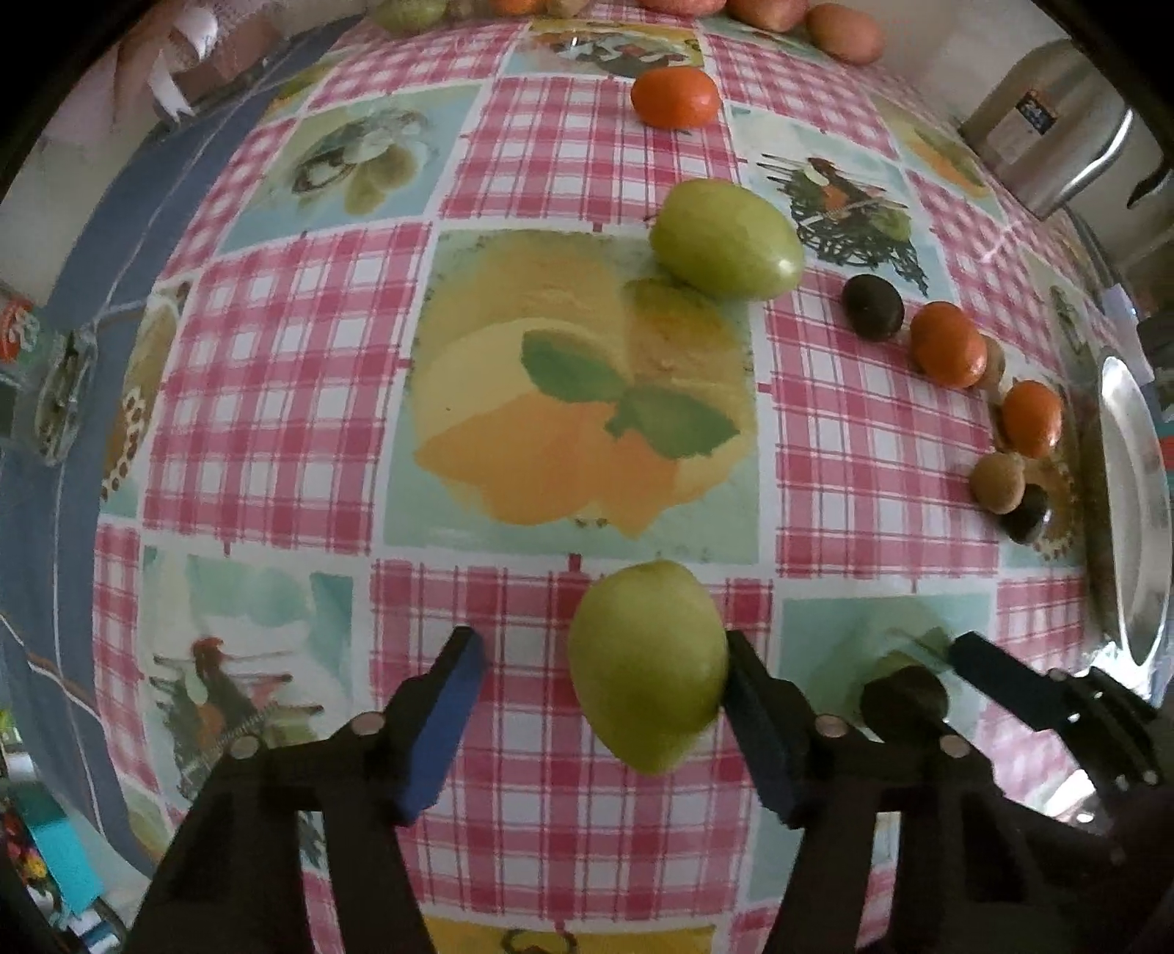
**If you cut the picture in two and binned the half without the dark fruit near 874,306, which half, right or left, did you bin?**
left

**Which way does the large green fruit near 646,650 slide in the picture if it's pulled toward the dark fruit near 874,306, left or right?**
right

